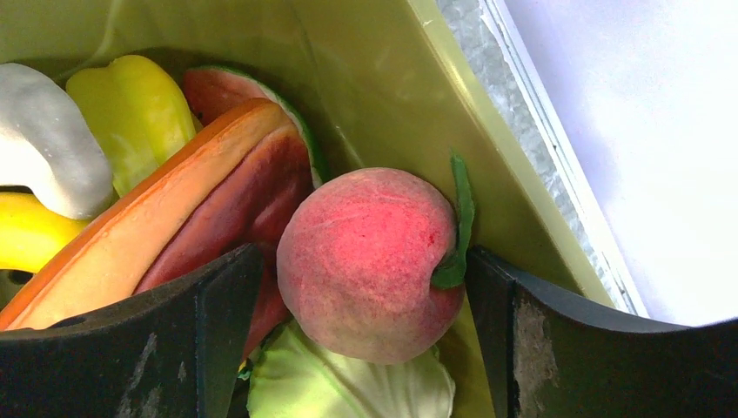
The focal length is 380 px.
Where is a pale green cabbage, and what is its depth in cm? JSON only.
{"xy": [348, 387], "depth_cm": 14.7}
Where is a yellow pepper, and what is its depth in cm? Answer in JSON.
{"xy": [130, 113], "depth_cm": 15.4}
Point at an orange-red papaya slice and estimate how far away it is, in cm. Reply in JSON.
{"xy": [174, 235], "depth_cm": 13.5}
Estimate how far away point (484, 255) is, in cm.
12.6
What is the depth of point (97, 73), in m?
0.162
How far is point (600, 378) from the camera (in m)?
0.060
